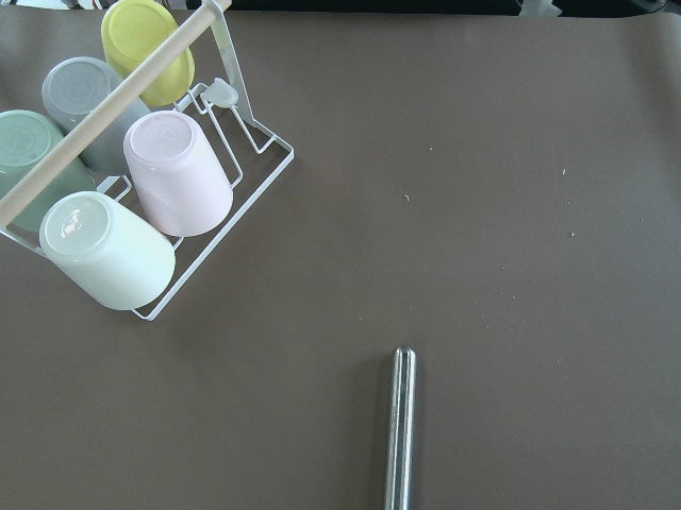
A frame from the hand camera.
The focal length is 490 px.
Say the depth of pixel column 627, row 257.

In this image, the depth of pixel column 627, row 257 is roughly 20.3 in.

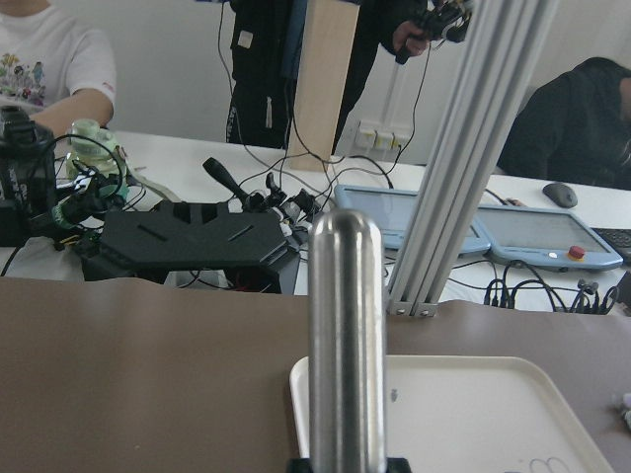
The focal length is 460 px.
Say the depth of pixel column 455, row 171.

In this image, the depth of pixel column 455, row 171 is roughly 19.4 in.

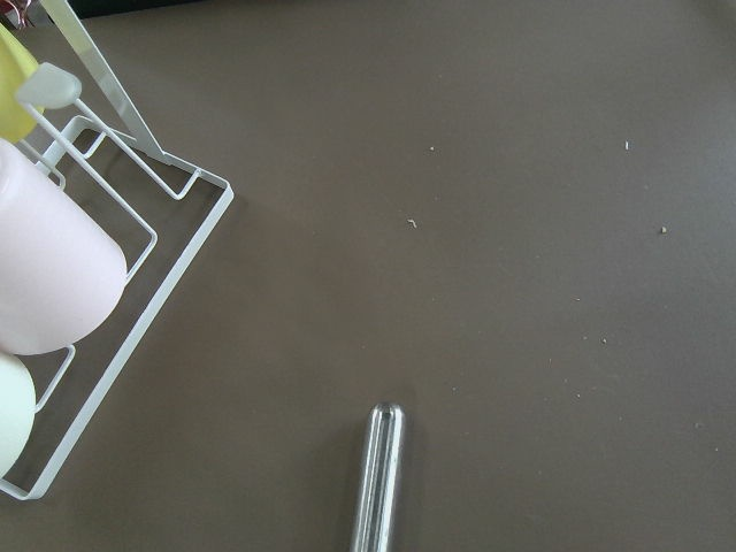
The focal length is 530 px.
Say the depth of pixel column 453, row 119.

In this image, the depth of pixel column 453, row 119 is roughly 16.0 in.

